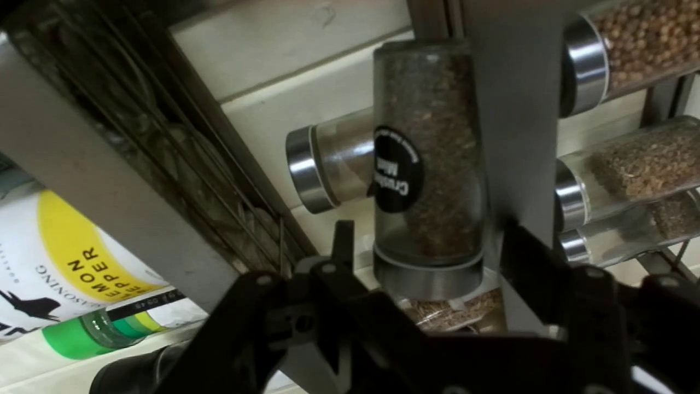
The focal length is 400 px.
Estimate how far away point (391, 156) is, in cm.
13.8
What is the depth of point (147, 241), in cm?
13.3
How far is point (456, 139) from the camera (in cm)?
13.1
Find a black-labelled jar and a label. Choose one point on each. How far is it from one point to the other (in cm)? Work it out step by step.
Black-labelled jar: pixel (429, 209), depth ≈ 13.9 cm
Label: pixel (397, 159), depth ≈ 13.7 cm
Gap in the image plane ≈ 2.1 cm
Depth gap = 13.9 - 13.7 = 0.2 cm
Total distance = √(gap in the image plane² + depth gap²) = √(2.1² + 0.2²) = 2.1 cm
